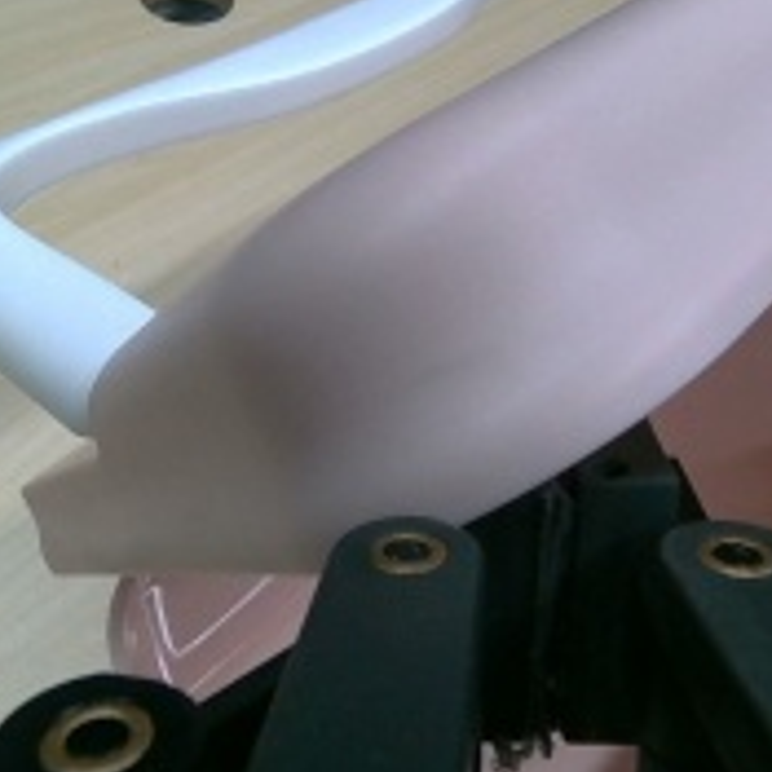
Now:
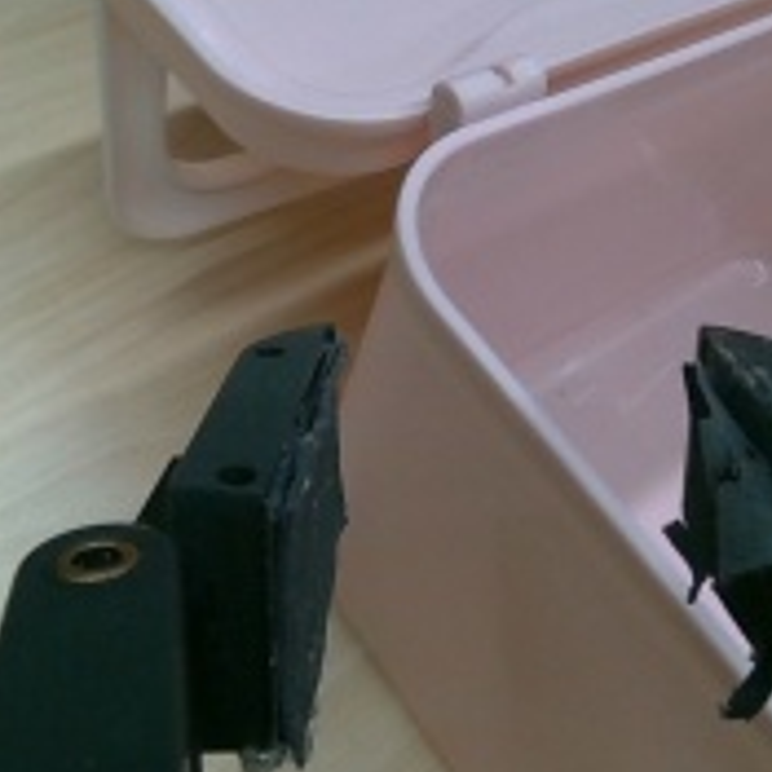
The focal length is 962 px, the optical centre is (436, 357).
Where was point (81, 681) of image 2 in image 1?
on the gripper
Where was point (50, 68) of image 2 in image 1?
out of view
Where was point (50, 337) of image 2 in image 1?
out of view
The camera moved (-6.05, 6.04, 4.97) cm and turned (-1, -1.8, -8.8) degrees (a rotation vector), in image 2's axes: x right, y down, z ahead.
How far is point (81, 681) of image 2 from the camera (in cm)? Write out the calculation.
Match in image 1: it moves with the camera, so can't triangulate
Depth by eye ~ 6.0 cm
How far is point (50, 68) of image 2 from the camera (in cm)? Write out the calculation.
Match in image 1: out of view, so can't triangulate
Depth by eye ~ 30.6 cm
